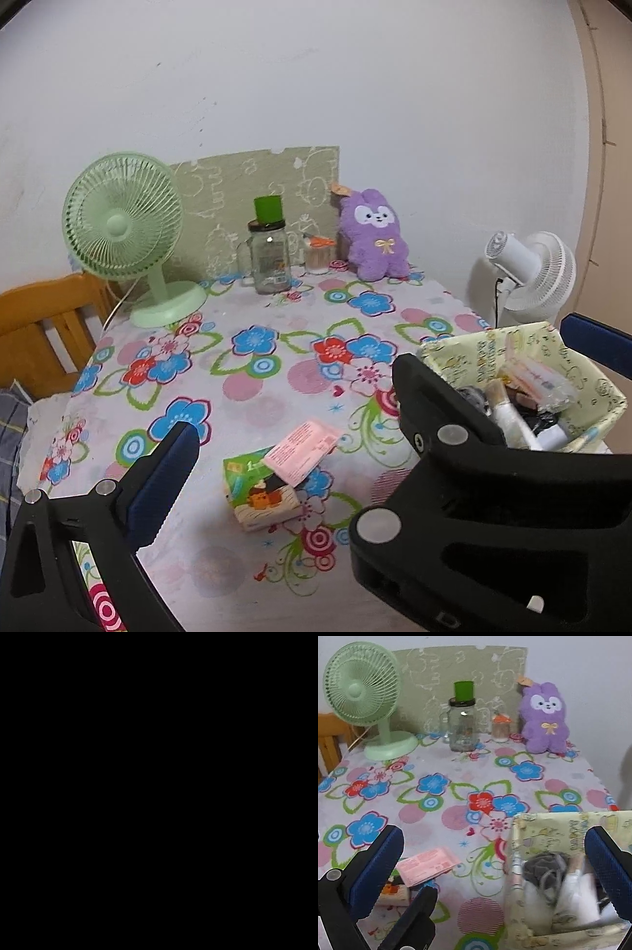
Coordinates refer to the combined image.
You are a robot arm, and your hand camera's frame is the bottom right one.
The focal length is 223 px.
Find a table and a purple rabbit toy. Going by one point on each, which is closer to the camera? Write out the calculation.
Table: at (438, 806), depth: about 40.9 cm
Purple rabbit toy: at (544, 718), depth: about 58.5 cm
Depths: 40.9 < 58.5
Answer: table
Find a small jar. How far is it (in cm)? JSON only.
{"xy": [501, 729], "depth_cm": 63.5}
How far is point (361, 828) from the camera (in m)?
0.342
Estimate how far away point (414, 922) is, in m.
0.076
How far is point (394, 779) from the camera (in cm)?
48.2
